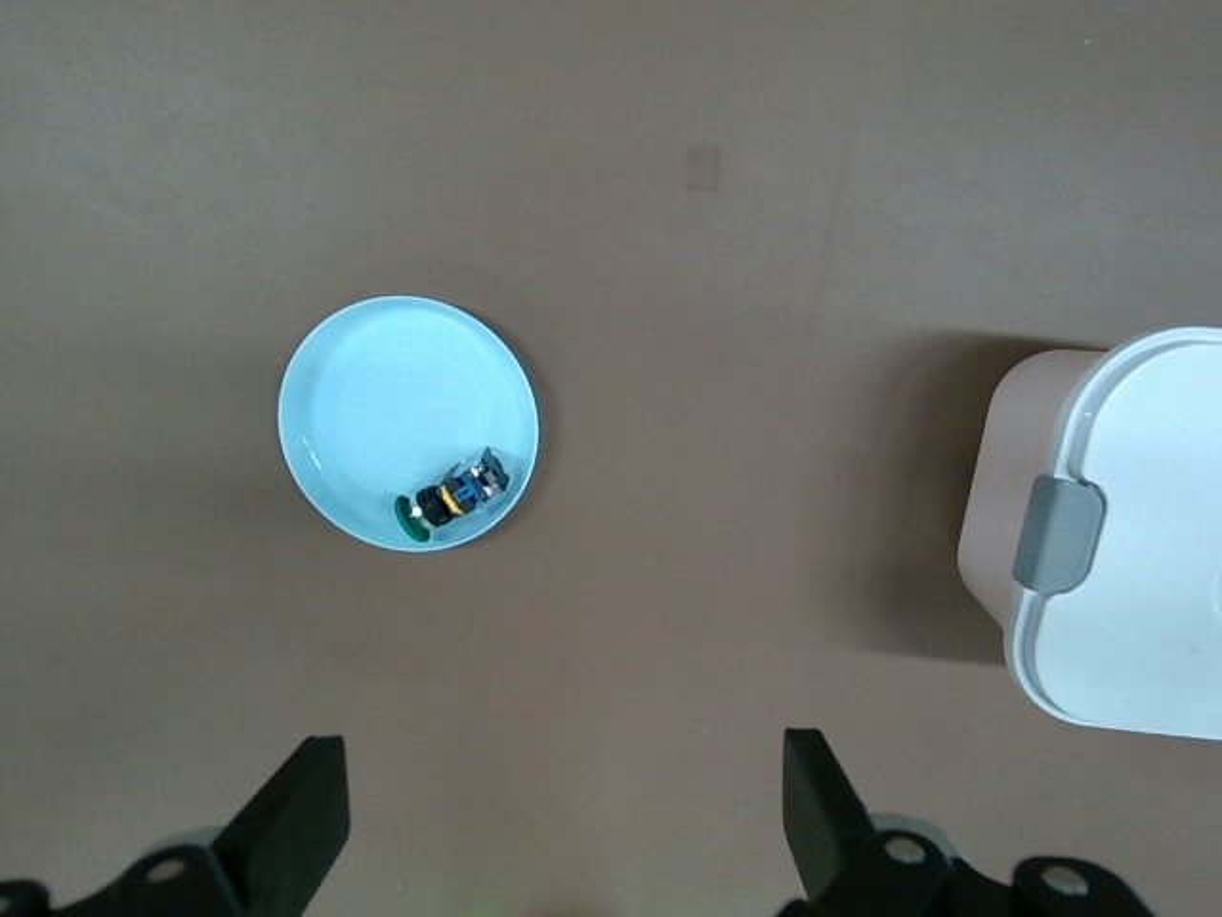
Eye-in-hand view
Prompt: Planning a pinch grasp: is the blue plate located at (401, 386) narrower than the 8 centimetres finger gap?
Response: No

